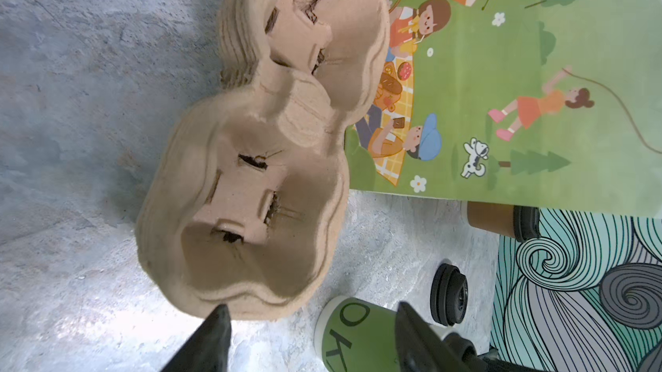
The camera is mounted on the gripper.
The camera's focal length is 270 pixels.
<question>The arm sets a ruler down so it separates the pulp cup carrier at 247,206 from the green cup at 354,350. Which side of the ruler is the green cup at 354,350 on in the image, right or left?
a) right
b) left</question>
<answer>a) right</answer>
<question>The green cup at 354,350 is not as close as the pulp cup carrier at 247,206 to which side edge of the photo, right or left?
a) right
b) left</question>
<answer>b) left</answer>
